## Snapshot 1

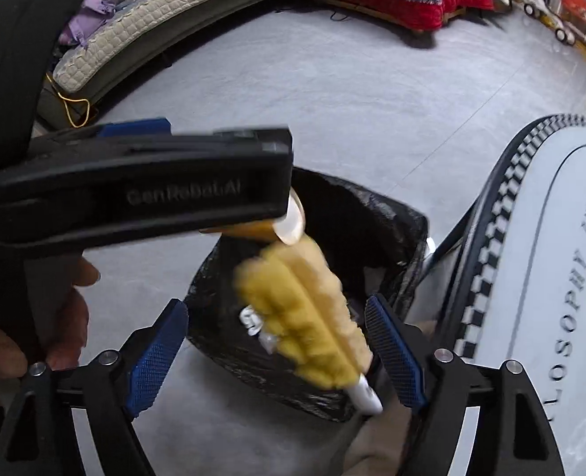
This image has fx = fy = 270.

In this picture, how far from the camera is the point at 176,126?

93.5 cm

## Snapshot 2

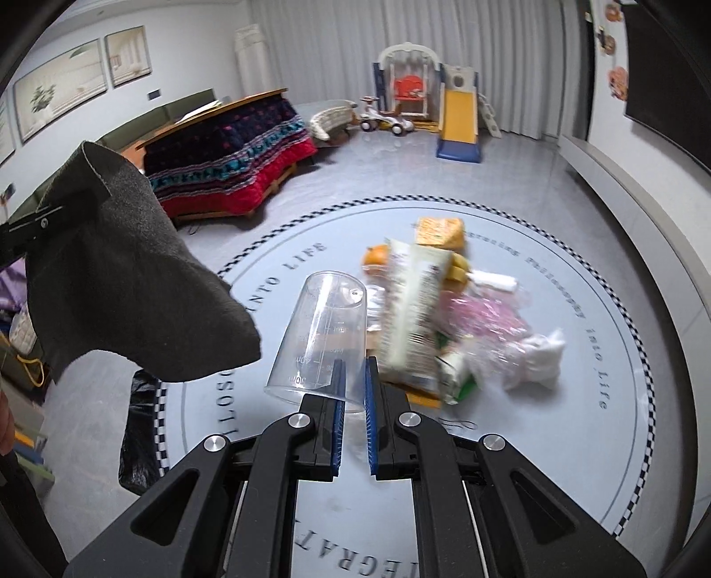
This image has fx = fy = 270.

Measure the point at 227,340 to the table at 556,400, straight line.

36.3 cm

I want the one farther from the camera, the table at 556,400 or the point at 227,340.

the table at 556,400

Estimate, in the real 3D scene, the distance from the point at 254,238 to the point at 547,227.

158.1 cm

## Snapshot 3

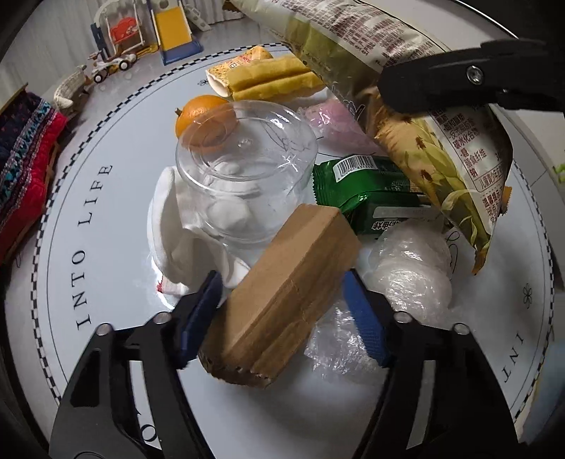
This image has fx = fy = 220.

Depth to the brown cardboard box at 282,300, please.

9.2 cm

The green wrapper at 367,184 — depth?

12.4 cm

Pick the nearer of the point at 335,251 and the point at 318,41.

the point at 318,41

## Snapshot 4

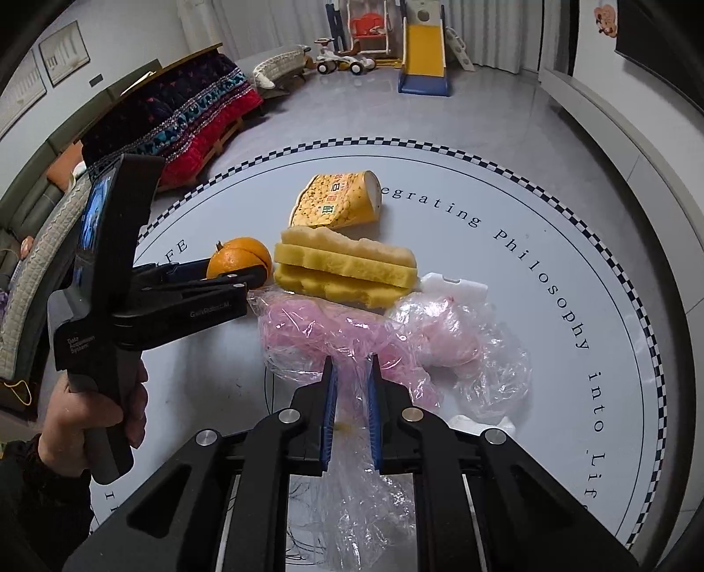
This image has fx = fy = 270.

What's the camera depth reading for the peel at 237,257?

21.7 cm

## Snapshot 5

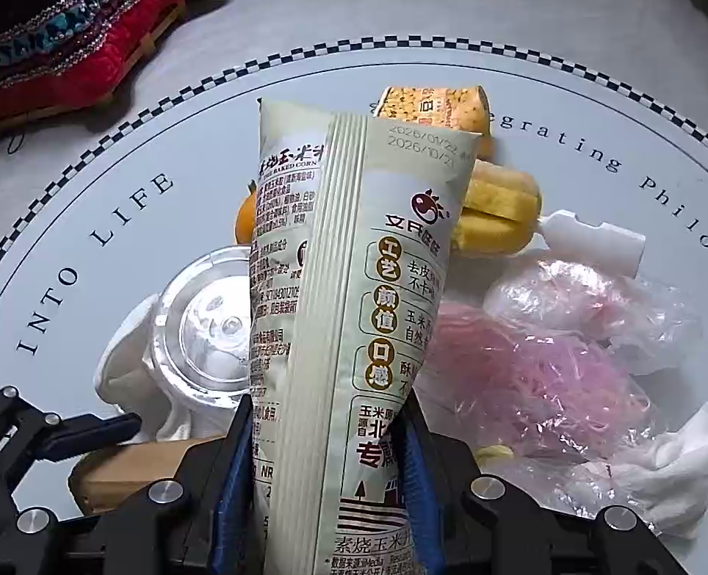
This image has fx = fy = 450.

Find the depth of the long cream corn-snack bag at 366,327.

10.4 cm

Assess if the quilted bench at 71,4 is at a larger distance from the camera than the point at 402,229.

yes

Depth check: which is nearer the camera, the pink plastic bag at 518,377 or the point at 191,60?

the pink plastic bag at 518,377

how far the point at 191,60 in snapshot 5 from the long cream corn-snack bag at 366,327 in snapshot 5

152.3 cm

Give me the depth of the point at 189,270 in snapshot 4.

21.1 cm

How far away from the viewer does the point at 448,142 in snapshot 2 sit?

204.0 cm

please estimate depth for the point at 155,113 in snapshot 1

100.8 cm

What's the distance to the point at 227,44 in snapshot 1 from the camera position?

113.8 cm

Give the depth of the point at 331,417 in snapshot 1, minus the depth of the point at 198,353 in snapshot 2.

13.0 cm

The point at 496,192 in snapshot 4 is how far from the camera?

27.9 cm

